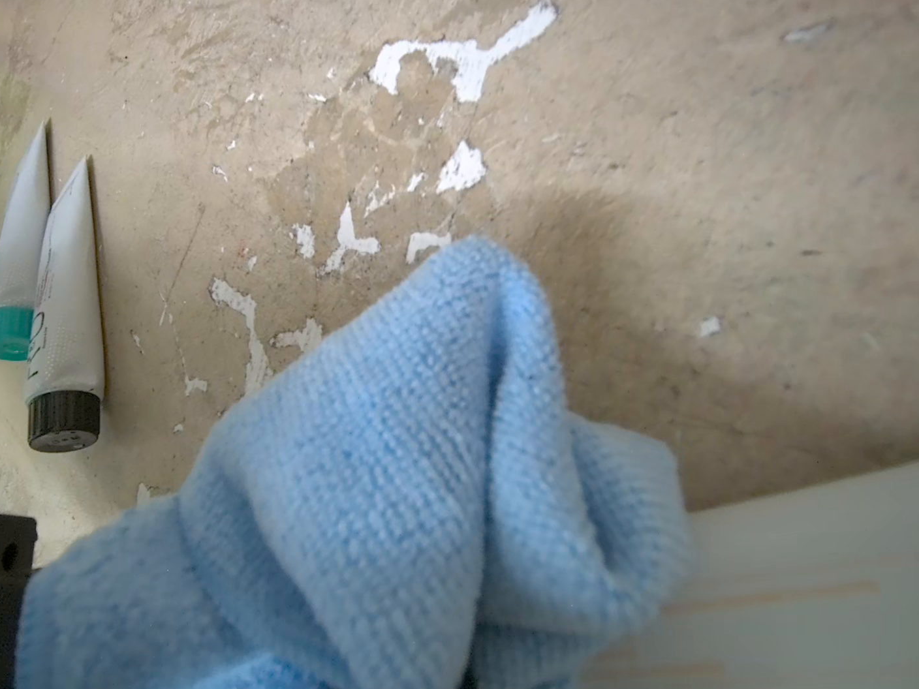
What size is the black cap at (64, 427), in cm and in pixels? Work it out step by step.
Real size ≈ 2.8 cm
Endpoints: (64, 391), (64, 451)
Size in pixels = 451 − 391 = 60 px
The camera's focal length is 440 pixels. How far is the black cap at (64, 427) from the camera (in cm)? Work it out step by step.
Distance = focal length × real size ÷ size in pixels = 440 × 2.8 ÷ 60 = 20.5 cm
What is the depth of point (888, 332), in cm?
8.1
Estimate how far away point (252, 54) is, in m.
0.193
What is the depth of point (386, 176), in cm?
14.7
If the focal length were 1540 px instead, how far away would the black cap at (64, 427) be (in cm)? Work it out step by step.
Distance = focal length × real size ÷ size in pixels = 1540 × 2.8 ÷ 60 = 71.9 cm
